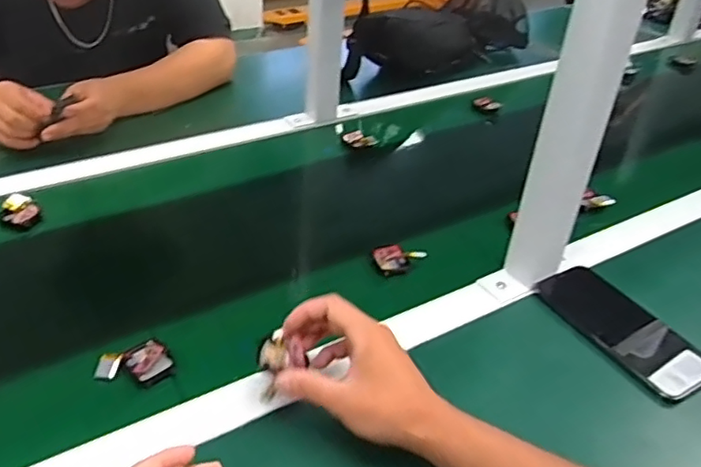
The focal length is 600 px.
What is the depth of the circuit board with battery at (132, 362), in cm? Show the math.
Endpoints: (93, 378), (170, 353)
Actual size: about 7.2 cm
Size in pixels = sqrt((170 - 93)^2 + (378 - 353)^2) = 81 px
Depth = focal length * actual size / size in pixels = 600 * 7.2 / 81 = 53.3 cm
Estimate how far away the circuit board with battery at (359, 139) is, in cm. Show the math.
Endpoints: (340, 141), (376, 138)
Actual size: about 5.4 cm
Size in pixels = sqrt((376 - 340)^2 + (141 - 138)^2) = 36 px
Depth = focal length * actual size / size in pixels = 600 * 5.4 / 36 = 90.0 cm
